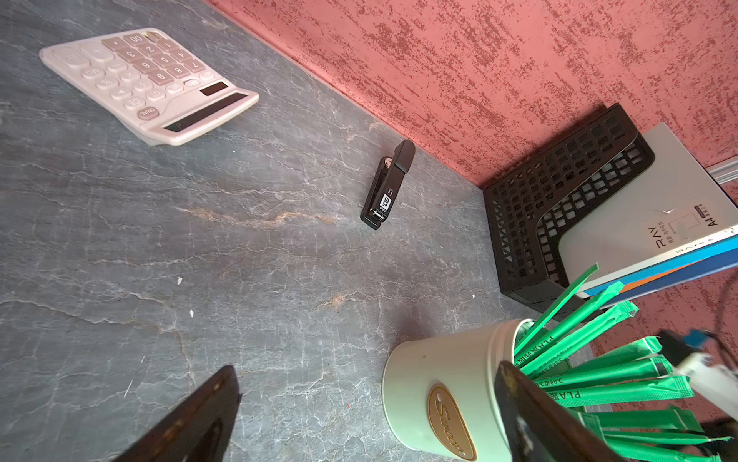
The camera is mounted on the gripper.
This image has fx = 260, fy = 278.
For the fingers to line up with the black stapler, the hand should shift 4.2 cm right.
